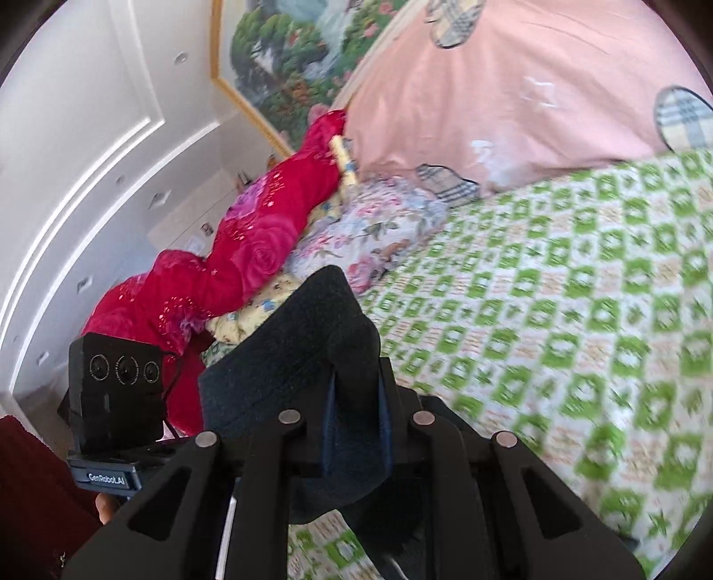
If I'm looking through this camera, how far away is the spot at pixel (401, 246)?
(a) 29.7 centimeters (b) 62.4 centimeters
b
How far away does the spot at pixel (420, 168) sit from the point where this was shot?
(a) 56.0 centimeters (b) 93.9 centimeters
a
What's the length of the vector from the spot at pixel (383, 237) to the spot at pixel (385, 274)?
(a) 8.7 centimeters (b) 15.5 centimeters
a
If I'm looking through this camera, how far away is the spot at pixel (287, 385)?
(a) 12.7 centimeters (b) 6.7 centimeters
a
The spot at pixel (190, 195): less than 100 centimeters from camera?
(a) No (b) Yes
a
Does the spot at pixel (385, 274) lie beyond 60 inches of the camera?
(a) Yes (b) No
b
